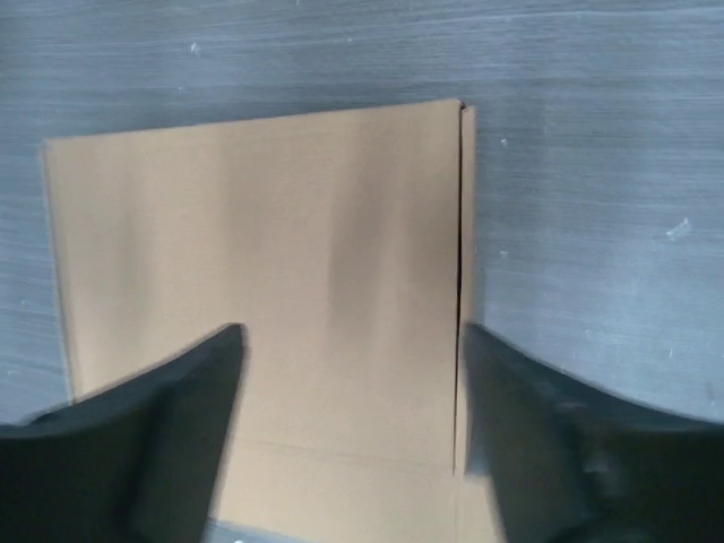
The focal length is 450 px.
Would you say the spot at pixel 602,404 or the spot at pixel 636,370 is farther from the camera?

spot at pixel 636,370

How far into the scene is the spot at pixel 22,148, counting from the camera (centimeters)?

35.9

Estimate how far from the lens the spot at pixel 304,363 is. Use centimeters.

23.7

